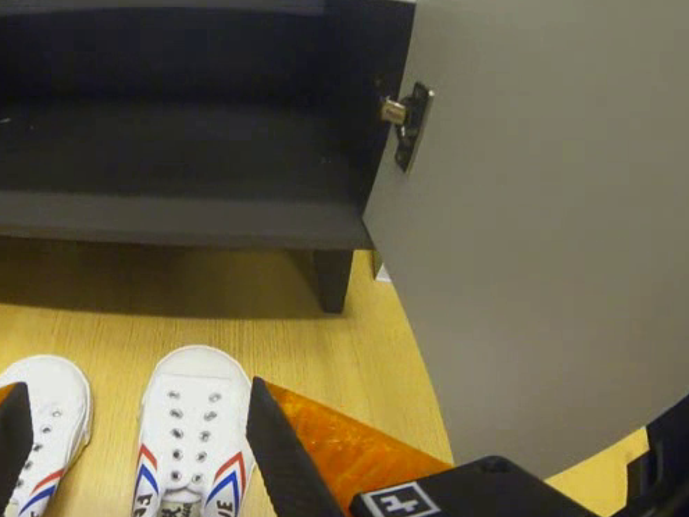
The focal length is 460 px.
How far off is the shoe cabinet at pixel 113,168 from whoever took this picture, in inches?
About 12.5 inches
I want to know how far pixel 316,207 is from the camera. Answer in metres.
About 0.337 metres
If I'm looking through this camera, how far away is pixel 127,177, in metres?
About 0.312 metres
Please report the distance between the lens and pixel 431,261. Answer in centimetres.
About 25.8 centimetres
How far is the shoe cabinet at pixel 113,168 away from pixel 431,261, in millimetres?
About 259 millimetres
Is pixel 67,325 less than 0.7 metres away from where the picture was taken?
Yes
